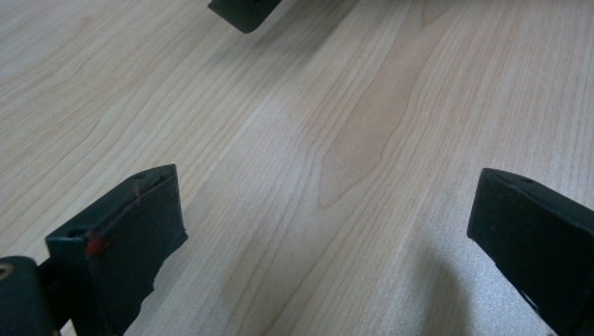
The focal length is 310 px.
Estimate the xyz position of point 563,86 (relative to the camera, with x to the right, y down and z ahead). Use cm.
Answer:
(12.4, -3.8, 14.0)

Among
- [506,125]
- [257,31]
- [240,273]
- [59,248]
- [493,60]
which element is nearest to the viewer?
[59,248]

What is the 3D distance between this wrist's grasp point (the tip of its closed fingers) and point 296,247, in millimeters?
24

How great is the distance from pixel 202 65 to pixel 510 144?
0.535ft

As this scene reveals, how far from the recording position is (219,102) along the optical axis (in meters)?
0.16

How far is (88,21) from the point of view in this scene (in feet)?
0.73

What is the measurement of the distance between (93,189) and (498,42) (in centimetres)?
21.7

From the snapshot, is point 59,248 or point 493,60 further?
point 493,60

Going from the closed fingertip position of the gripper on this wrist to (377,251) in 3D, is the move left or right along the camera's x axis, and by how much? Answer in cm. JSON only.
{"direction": "right", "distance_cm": 2.0}

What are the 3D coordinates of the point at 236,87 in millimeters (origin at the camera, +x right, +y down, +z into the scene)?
(-33, -44, 165)

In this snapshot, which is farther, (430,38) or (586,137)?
(430,38)

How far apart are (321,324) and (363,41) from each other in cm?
14.7

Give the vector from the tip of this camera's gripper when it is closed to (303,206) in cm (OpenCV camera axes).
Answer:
(-0.7, 0.8, 1.0)

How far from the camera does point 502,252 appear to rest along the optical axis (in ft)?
0.26

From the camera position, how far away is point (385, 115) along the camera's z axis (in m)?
0.14

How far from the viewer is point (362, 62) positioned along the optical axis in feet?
0.54

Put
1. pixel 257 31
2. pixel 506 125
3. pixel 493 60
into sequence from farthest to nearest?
pixel 257 31
pixel 493 60
pixel 506 125

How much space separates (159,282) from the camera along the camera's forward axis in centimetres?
11.4

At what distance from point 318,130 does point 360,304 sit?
76 millimetres

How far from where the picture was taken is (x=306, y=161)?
0.14m

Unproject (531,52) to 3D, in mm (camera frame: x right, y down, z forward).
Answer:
(120, -59, 154)

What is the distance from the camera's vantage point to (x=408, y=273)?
0.346 ft

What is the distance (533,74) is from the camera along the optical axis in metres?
0.15

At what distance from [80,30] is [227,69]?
13.0cm

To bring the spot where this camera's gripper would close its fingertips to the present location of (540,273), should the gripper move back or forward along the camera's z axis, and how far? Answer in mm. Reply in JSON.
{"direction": "back", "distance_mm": 45}

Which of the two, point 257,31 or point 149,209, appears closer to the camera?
point 149,209

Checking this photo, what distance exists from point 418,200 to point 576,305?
0.06 metres
